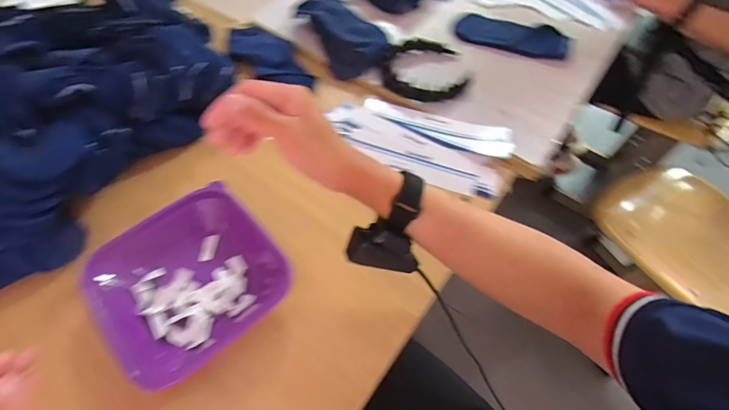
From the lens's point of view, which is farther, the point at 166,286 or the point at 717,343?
the point at 166,286

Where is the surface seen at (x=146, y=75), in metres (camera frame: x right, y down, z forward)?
(-0.287, -0.171, 0.473)

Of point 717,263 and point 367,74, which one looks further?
point 717,263

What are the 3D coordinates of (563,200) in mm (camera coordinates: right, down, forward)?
(706, -16, 1276)

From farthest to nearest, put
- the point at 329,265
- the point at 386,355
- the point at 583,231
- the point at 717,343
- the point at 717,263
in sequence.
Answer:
the point at 583,231 > the point at 717,263 > the point at 329,265 > the point at 386,355 > the point at 717,343

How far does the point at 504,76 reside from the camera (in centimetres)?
61.7

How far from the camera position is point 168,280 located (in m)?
0.423

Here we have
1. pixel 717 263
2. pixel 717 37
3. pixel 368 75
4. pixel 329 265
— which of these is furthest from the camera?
pixel 717 263

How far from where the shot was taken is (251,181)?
0.505 metres

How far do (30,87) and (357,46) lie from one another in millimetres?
441

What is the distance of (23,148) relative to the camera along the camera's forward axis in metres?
0.395

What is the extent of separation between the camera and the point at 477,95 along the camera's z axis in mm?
594

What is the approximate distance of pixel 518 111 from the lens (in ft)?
1.940

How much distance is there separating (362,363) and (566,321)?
206mm

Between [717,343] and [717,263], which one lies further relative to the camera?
[717,263]

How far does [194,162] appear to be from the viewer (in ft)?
1.658

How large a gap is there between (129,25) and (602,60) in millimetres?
774

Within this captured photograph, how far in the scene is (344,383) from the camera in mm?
378

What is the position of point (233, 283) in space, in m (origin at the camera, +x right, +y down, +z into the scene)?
(-0.152, 0.091, 0.419)

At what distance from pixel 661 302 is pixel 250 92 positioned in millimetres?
369

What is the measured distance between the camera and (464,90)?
1.945 feet

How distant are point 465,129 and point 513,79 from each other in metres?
0.151

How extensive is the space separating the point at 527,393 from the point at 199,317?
484 millimetres
